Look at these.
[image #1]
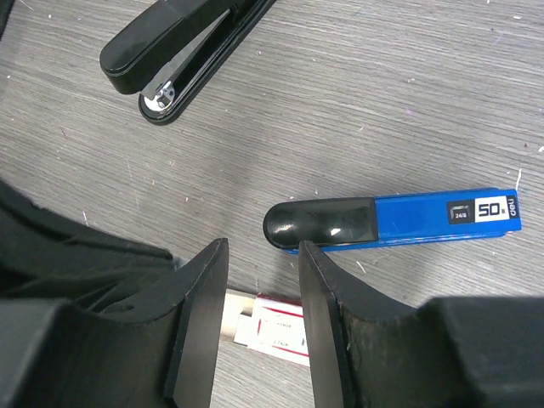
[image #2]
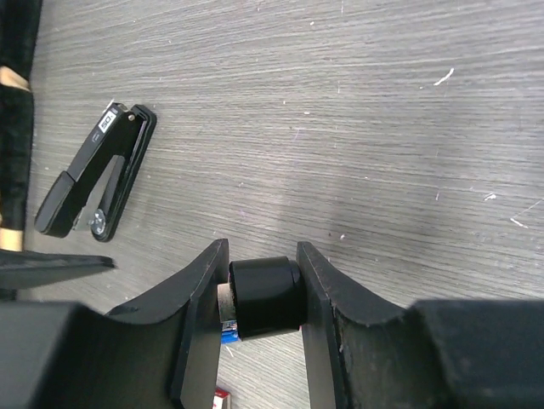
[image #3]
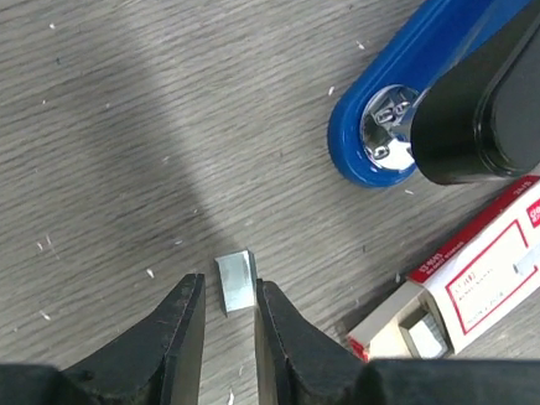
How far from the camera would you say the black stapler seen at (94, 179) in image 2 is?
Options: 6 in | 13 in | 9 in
13 in
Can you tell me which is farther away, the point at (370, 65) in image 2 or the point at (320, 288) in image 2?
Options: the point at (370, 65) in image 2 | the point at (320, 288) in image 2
the point at (370, 65) in image 2
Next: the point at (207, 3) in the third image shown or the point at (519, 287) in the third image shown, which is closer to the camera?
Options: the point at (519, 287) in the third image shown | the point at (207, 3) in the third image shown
the point at (207, 3) in the third image shown
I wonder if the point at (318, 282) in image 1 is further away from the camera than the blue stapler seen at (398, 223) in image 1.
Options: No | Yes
No
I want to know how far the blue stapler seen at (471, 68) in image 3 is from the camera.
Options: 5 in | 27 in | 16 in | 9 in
5 in
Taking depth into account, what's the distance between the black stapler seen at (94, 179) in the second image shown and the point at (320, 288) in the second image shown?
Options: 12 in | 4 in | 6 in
12 in
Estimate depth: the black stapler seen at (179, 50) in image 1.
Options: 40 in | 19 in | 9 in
9 in
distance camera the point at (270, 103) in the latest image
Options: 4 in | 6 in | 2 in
6 in
